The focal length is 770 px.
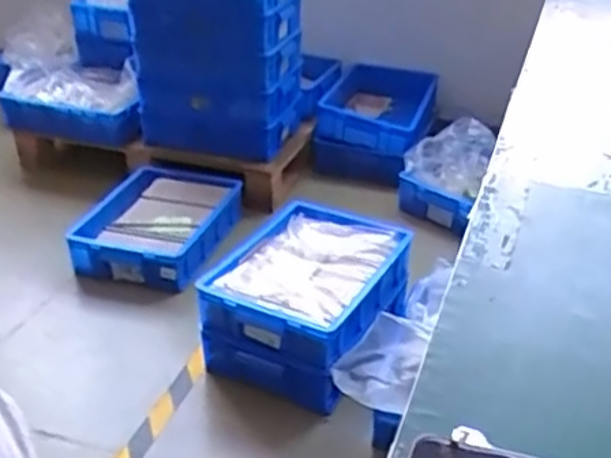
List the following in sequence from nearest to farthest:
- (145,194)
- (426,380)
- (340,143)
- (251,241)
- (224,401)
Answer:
(426,380), (224,401), (251,241), (145,194), (340,143)

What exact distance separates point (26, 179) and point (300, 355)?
1.477 metres

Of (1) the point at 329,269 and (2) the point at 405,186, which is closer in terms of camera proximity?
(1) the point at 329,269

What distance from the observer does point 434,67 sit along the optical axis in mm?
2527

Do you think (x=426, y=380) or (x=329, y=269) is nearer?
(x=426, y=380)

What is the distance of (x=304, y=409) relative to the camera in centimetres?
150.4

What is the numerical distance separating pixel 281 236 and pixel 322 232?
0.093 metres

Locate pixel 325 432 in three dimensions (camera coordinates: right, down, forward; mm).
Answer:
(38, 389, 1470)

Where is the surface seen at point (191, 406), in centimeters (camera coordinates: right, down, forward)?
(-22.7, 35.5, 154.9)

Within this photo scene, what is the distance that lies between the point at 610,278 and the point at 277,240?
3.908ft

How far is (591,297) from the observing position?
0.545m

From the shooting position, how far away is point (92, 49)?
8.932 ft

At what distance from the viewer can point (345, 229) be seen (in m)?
1.712

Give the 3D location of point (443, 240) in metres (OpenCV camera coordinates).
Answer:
(0.383, 0.032, 2.122)

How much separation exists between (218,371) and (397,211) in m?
0.861

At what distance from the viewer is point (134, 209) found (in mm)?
2126

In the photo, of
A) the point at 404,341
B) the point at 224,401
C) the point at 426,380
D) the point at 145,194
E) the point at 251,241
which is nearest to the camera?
the point at 426,380

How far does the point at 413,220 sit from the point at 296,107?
0.573 meters

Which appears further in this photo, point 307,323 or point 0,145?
point 0,145

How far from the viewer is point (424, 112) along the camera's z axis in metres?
2.443

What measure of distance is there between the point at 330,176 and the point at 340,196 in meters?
0.112

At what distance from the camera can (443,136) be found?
7.300 ft

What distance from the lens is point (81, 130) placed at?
7.914ft
